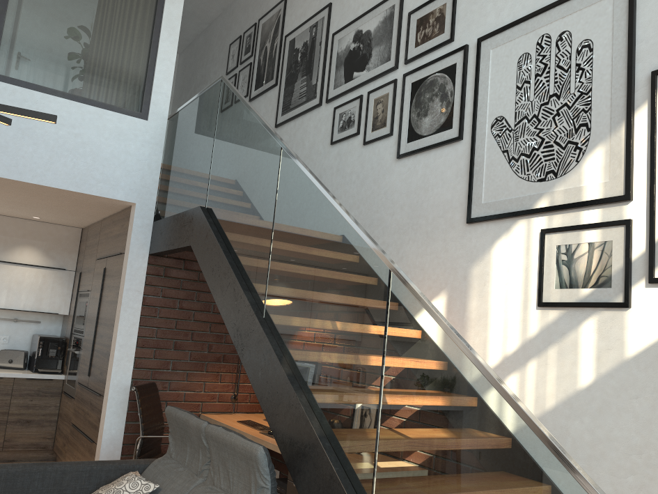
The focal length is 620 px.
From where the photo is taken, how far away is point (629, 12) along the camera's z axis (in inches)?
117

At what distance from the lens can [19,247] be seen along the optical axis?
6436 mm

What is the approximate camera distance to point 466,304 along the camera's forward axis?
11.9ft

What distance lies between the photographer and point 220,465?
3.05m

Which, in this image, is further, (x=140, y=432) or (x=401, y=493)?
(x=140, y=432)

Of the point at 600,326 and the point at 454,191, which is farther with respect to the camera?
the point at 454,191

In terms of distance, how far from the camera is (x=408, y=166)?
4.30 metres

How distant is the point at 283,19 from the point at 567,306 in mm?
4652

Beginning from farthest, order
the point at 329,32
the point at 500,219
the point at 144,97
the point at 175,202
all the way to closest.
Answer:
the point at 329,32
the point at 144,97
the point at 175,202
the point at 500,219

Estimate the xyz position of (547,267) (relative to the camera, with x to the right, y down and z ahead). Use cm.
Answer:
(113, 11, 316)

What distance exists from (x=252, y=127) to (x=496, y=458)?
8.40 feet

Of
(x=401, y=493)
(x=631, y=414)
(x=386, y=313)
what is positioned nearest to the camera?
(x=401, y=493)

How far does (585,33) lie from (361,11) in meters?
2.42

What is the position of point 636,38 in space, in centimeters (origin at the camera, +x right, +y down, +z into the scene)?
(148, -100, 294)

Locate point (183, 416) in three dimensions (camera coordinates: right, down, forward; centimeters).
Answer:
(-81, 94, 345)

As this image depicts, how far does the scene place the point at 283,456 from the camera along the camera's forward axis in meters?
2.77

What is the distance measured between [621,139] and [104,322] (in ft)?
13.8

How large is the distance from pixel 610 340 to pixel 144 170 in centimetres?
376

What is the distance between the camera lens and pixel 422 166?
13.7ft

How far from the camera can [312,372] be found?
2765 mm

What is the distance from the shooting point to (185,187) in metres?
4.67

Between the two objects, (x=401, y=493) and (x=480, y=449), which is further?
(x=401, y=493)

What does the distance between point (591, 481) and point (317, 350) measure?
1.39 meters
